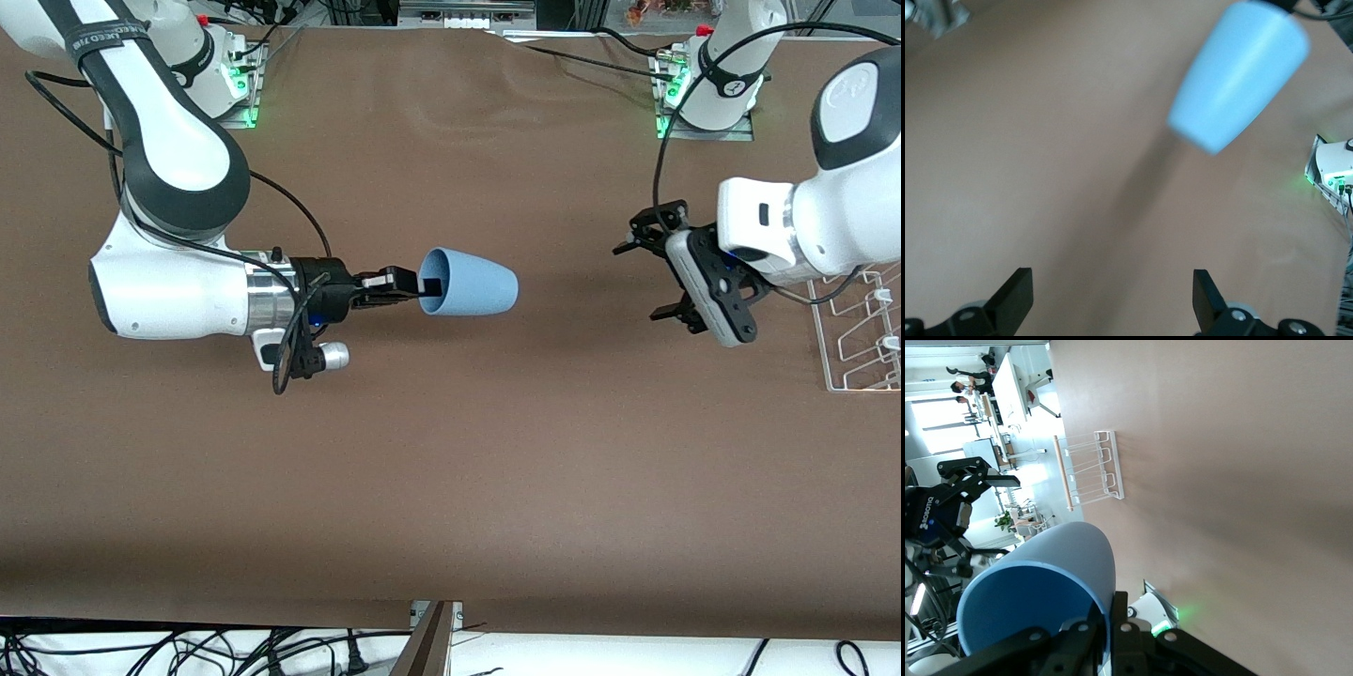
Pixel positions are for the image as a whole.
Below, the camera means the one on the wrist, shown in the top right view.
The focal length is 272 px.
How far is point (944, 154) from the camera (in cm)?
44.9
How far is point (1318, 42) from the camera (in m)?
1.080
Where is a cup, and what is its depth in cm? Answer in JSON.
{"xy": [1238, 73], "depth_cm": 22.0}
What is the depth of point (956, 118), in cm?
46.9
